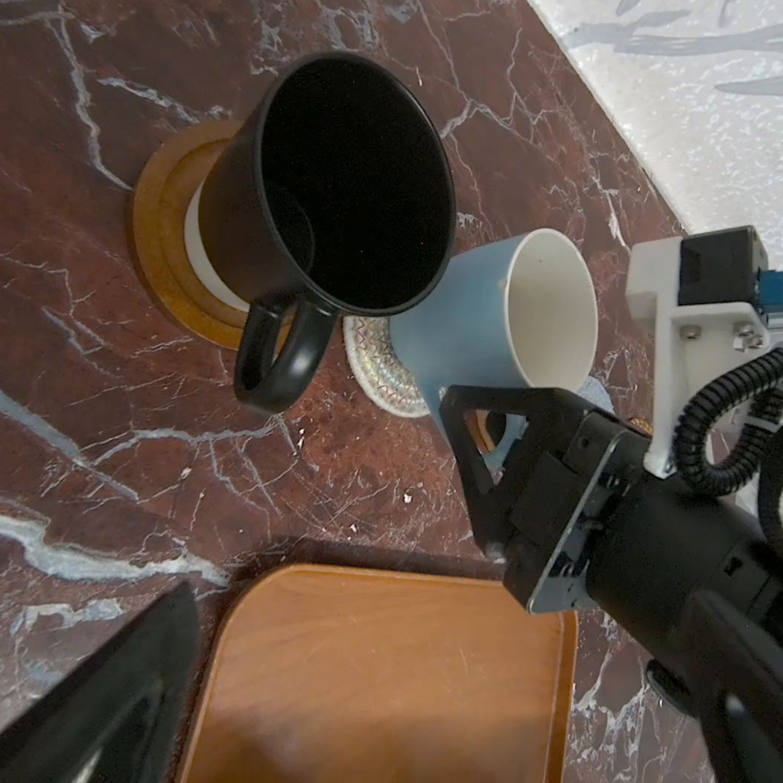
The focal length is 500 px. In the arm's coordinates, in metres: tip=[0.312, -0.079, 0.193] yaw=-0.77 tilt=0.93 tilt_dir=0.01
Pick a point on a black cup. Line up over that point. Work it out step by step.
Black cup: at (328, 194)
Going straight down, the gripper lands at: (148, 501)
Offset right in the picture ≈ 0.061 m
Offset up in the picture ≈ 0.137 m
Picture right, in the arm's axes = (cos(yaw), sin(yaw)) = (cos(-0.77), sin(-0.77)) = (0.718, -0.696)
Picture up, in the arm's axes = (-sin(yaw), cos(yaw)) = (0.696, 0.718)
Move = offset right × picture right + offset up × picture up = 0.061 × (0.718, -0.696) + 0.137 × (0.696, 0.718) = (0.139, 0.056) m
New position = tip + move = (0.312, -0.079) + (0.139, 0.056) = (0.451, -0.023) m
Length of the move = √(0.139² + 0.056²) = 0.150 m
Lined up to begin with (within 0.02 m)? 0.150 ≥ 0.02, so no
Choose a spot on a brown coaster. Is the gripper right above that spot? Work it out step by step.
Brown coaster: at (179, 166)
Going straight down, the gripper lands at: (148, 501)
Offset right in the picture ≈ 0.000 m
Offset up in the picture ≈ 0.142 m
Picture right, in the arm's axes = (cos(yaw), sin(yaw)) = (cos(-0.77), sin(-0.77)) = (0.718, -0.696)
Picture up, in the arm's axes = (-sin(yaw), cos(yaw)) = (0.696, 0.718)
Move = offset right × picture right + offset up × picture up = 0.000 × (0.718, -0.696) + 0.142 × (0.696, 0.718) = (0.099, 0.102) m
New position = tip + move = (0.312, -0.079) + (0.099, 0.102) = (0.411, 0.023) m
Length of the move = √(0.099² + 0.102²) = 0.142 m
Lined up (within 0.02 m)? 0.142 ≥ 0.02, so no
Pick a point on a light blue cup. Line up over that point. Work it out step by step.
Light blue cup: at (501, 328)
Going straight down, the gripper lands at: (148, 501)
Offset right in the picture ≈ 0.112 m
Offset up in the picture ≈ 0.071 m
Picture right, in the arm's axes = (cos(yaw), sin(yaw)) = (cos(-0.77), sin(-0.77)) = (0.718, -0.696)
Picture up, in the arm's axes = (-sin(yaw), cos(yaw)) = (0.696, 0.718)
Move = offset right × picture right + offset up × picture up = 0.112 × (0.718, -0.696) + 0.071 × (0.696, 0.718) = (0.130, -0.027) m
New position = tip + move = (0.312, -0.079) + (0.130, -0.027) = (0.442, -0.106) m
Length of the move = √(0.130² + (-0.027)²) = 0.133 m
Lined up to begin with (within 0.02 m)? 0.133 ≥ 0.02, so no
